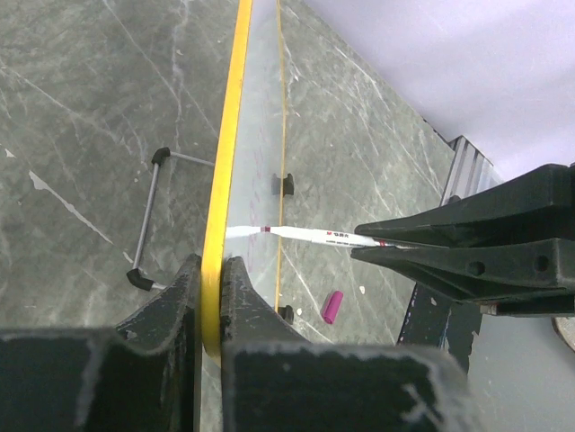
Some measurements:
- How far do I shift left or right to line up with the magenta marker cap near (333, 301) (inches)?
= right: 4.8
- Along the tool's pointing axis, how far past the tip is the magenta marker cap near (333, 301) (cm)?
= 13.2
